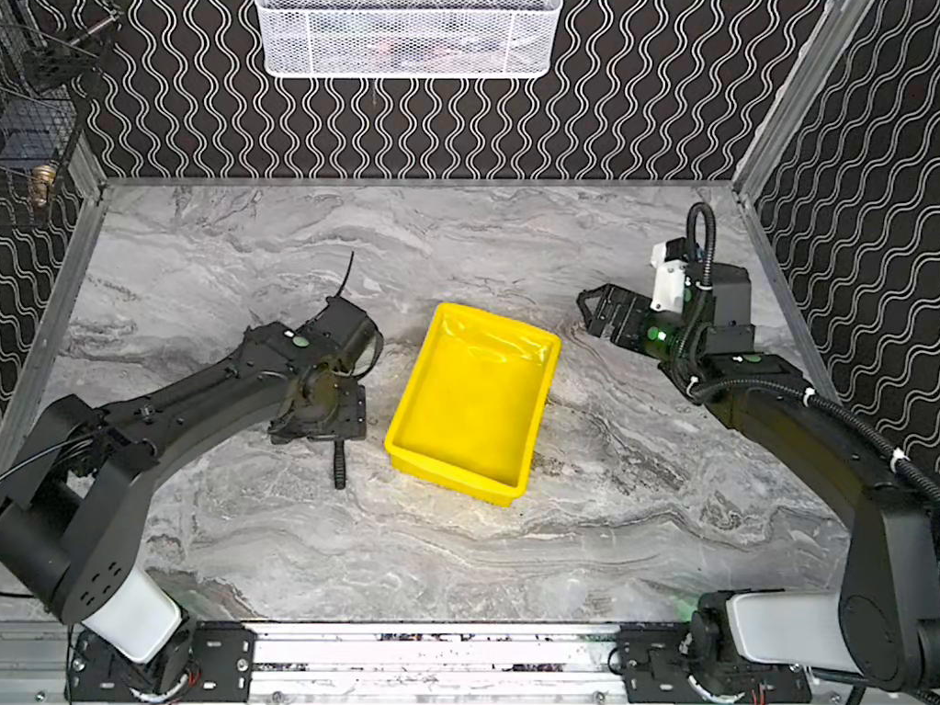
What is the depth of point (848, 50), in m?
1.00
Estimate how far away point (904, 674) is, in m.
0.43
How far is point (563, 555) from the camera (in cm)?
84.0
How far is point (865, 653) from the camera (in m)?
0.47
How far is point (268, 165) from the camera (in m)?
1.25
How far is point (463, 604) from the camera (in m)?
0.81
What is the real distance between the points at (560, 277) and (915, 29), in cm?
55.9
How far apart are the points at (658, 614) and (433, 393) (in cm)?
37.4
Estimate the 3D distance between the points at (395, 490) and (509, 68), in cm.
58.1
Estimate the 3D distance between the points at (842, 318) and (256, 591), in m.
0.90
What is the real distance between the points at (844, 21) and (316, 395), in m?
0.92
